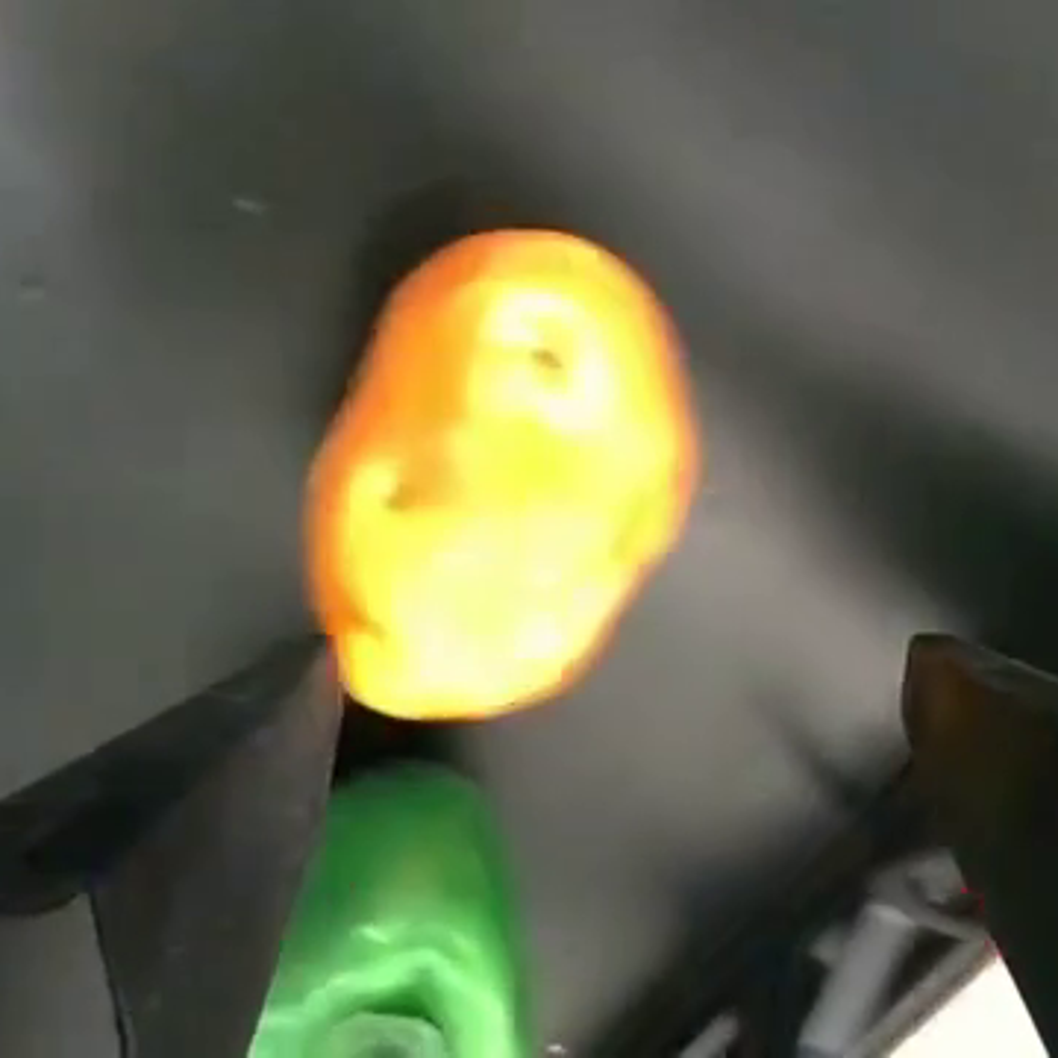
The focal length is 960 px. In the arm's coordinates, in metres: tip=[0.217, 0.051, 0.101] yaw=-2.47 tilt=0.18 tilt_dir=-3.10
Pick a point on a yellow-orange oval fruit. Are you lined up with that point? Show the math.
Yellow-orange oval fruit: pixel (506, 465)
Going straight down, the gripper lands at: (567, 468)
Error right in the picture ≈ -0.011 m
Error up in the picture ≈ 0.001 m
Picture right, in the arm's axes = (cos(yaw), sin(yaw)) = (cos(-2.47), sin(-2.47)) = (-0.783, -0.622)
Picture up, in the arm's axes = (-sin(yaw), cos(yaw)) = (0.622, -0.783)
Move = error right × picture right + error up × picture up = -0.011 × (-0.783, -0.622) + 0.001 × (0.622, -0.783) = (0.009, 0.006) m
Target = tip + move = (0.217, 0.051) + (0.009, 0.006) = (0.226, 0.057) m
Distance to move = √(0.009² + 0.006²) = 0.011 m
Lined up (within 0.02 m)? 0.011 < 0.02, so yes
